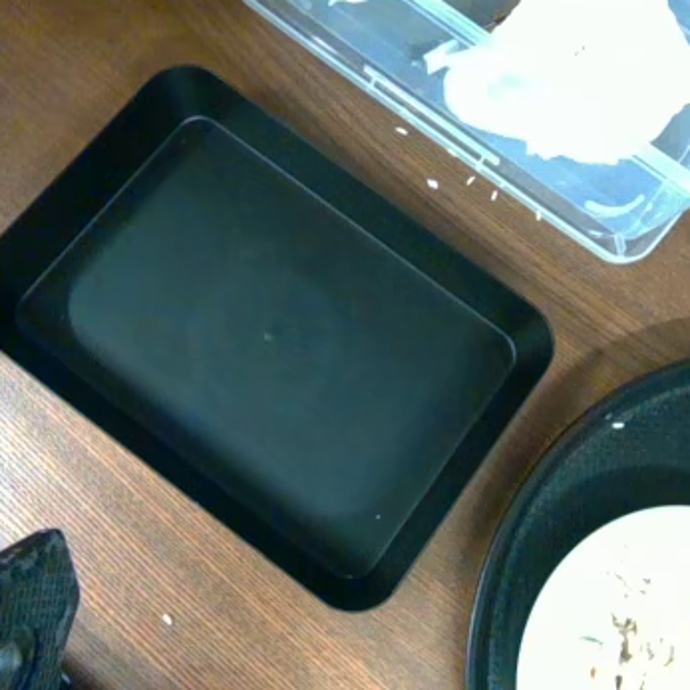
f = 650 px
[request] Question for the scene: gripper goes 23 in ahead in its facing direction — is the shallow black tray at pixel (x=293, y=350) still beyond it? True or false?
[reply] False
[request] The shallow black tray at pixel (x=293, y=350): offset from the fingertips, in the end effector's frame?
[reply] 2.3 in left, 4.0 in down, 10.3 in forward
